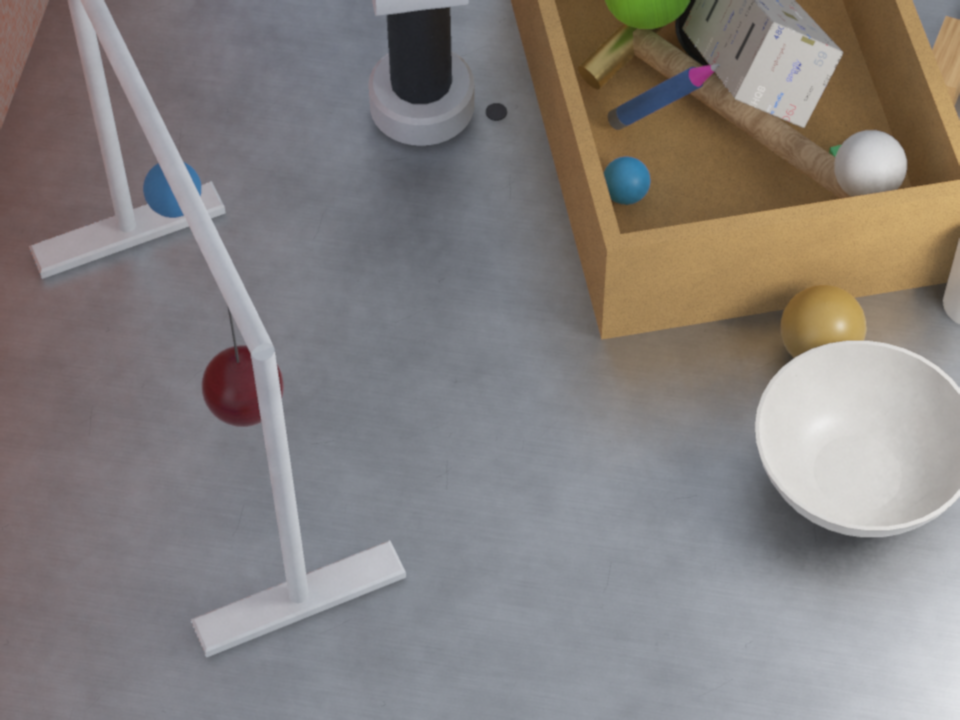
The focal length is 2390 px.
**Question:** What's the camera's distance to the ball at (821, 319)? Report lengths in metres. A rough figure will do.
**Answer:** 1.8 m.

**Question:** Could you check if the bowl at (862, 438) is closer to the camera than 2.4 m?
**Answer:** Yes.

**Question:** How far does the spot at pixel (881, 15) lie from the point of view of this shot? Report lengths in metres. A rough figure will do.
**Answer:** 2.0 m.

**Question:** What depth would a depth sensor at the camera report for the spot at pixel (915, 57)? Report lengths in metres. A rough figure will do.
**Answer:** 1.9 m.

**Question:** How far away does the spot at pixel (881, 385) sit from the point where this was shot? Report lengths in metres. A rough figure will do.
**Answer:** 1.9 m.

